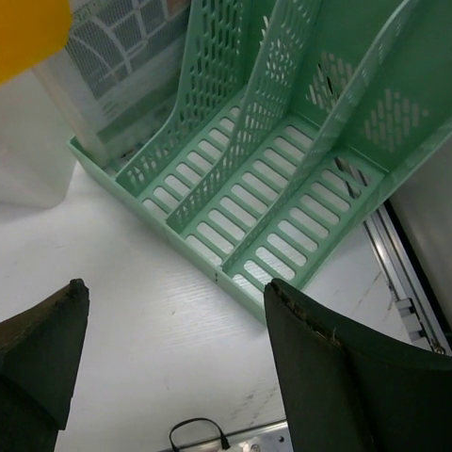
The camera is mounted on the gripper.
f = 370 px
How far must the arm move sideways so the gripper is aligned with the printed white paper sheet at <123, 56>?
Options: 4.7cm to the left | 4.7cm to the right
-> 4.7cm to the left
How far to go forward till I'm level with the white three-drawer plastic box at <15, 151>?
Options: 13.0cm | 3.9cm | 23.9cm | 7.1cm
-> 23.9cm
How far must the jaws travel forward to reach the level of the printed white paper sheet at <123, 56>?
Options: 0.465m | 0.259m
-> 0.259m
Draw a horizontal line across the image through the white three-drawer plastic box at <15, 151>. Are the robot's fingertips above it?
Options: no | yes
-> no
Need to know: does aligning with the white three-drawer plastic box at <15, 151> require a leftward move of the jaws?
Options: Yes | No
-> Yes
